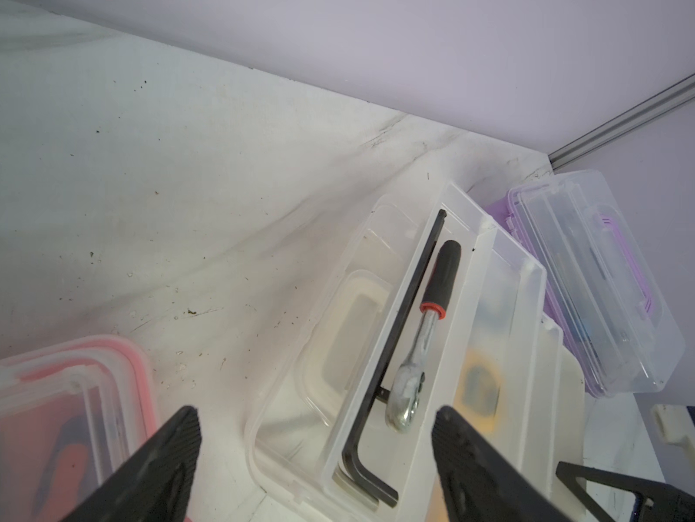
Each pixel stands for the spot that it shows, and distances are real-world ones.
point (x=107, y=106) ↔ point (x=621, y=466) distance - 31.7 in.
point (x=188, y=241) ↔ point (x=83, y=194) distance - 3.3 in.
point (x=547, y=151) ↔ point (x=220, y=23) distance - 27.4 in.
